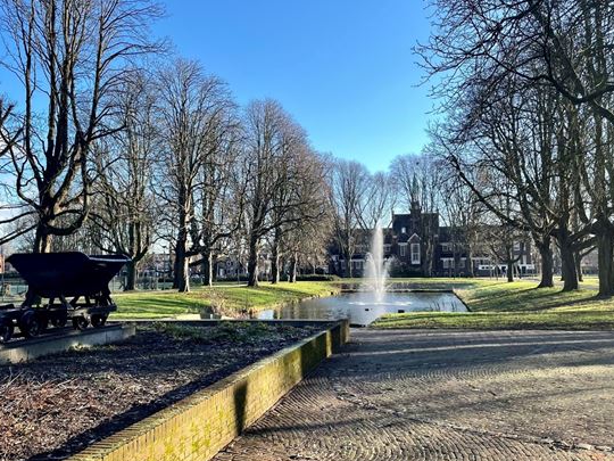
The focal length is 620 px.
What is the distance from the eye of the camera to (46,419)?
20.3ft

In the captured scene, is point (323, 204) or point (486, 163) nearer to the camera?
point (486, 163)

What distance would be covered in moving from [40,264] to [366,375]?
23.4 ft

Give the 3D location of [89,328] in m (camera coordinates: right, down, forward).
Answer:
(-4.58, 2.05, 13.03)

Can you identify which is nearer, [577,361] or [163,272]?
[577,361]

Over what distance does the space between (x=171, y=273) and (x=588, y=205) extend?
4552 cm

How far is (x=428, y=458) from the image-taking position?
6.28m

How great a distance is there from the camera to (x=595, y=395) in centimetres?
905

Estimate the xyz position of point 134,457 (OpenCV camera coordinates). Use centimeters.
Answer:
(-134, 176, 486)

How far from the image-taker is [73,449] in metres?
5.36

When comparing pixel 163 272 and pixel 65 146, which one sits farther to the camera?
pixel 163 272

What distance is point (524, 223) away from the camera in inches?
1396

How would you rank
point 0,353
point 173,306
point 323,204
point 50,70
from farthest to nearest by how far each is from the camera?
point 323,204
point 173,306
point 50,70
point 0,353

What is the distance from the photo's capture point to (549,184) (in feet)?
108

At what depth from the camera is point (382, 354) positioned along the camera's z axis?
13705 mm

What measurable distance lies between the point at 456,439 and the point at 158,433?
3.37 meters

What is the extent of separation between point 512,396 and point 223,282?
56.3m

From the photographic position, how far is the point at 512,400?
28.8 ft

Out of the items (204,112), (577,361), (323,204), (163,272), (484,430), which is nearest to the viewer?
(484,430)

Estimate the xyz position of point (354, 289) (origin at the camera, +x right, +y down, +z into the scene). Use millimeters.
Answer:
(4147, 5204, 55206)

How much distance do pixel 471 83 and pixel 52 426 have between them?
11.1 metres

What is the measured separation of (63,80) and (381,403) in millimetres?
17687

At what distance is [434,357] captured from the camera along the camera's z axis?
503 inches
